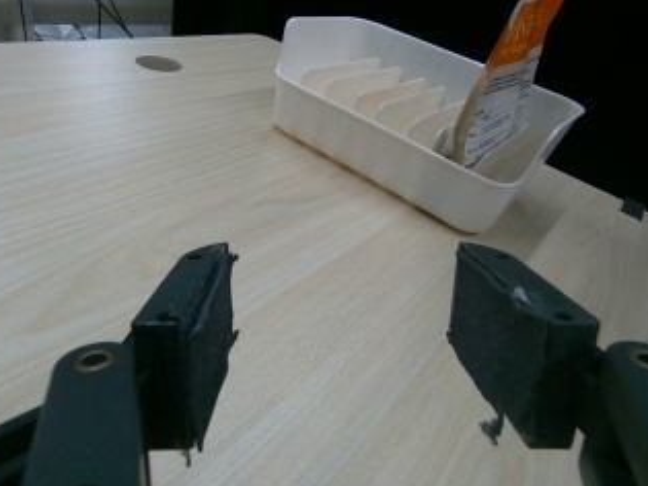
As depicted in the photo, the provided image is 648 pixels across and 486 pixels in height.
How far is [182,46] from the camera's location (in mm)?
560

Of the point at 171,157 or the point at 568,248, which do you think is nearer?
the point at 171,157

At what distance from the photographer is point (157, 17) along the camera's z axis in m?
1.700

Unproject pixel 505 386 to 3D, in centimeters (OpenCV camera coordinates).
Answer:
(3.3, 2.6, 8.3)

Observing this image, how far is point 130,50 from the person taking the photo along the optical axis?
0.503 m

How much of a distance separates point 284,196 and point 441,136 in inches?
5.02

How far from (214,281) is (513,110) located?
34.0 centimetres

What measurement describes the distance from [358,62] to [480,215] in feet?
0.634

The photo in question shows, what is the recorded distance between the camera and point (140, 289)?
0.732 ft

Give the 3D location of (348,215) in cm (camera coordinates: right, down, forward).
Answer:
(1.8, -2.0, 33.1)

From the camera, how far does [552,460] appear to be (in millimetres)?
205

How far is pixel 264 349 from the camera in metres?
0.214

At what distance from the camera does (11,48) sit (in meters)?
0.425

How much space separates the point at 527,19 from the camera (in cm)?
30.0

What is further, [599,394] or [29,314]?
[29,314]

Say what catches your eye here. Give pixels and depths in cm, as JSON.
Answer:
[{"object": "orange-and-white packet", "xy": [511, 68], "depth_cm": 31.8}, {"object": "tray", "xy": [406, 171], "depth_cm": 34.5}]

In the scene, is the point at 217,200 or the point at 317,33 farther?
the point at 317,33

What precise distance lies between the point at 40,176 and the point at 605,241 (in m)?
0.452
